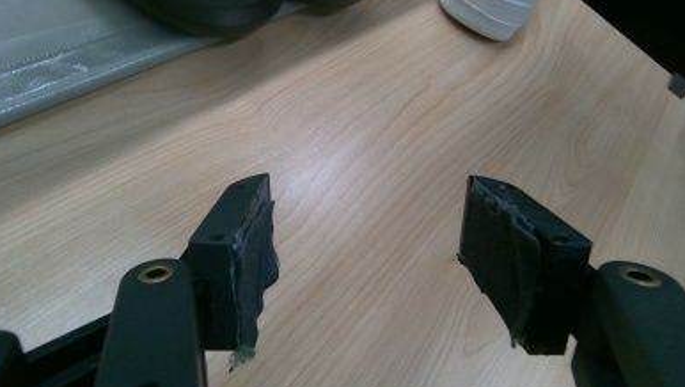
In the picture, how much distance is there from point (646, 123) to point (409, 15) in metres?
0.267

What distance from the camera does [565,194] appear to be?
0.294m

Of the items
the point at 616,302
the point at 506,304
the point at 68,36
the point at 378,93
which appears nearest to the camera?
the point at 616,302

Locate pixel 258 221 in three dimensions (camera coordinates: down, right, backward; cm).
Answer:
(0.6, -1.9, -8.6)

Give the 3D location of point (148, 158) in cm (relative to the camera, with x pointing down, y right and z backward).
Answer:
(-1.7, -9.8, -19.1)

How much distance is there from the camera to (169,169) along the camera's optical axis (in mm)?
192

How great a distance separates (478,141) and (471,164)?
25 millimetres

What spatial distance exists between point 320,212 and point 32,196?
0.438 ft

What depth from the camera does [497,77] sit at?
0.338 m

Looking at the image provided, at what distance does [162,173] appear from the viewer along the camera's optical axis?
191 mm

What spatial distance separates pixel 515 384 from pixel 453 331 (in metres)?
0.043

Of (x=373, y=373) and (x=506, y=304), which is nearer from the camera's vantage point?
(x=506, y=304)

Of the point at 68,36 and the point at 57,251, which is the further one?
the point at 68,36

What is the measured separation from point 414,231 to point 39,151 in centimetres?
19.6

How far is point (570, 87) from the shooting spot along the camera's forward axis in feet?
1.225

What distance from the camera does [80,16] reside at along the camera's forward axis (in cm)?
21.2

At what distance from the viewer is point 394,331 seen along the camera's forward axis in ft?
0.636

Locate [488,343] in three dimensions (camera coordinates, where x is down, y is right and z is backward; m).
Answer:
(0.081, 0.079, -0.210)

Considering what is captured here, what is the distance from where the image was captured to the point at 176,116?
0.209m

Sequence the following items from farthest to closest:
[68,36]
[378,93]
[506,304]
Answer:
[378,93] → [68,36] → [506,304]

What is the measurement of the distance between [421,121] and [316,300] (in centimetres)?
15.3

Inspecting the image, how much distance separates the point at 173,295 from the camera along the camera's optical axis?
0.062 metres

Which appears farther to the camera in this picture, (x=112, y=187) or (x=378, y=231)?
(x=378, y=231)
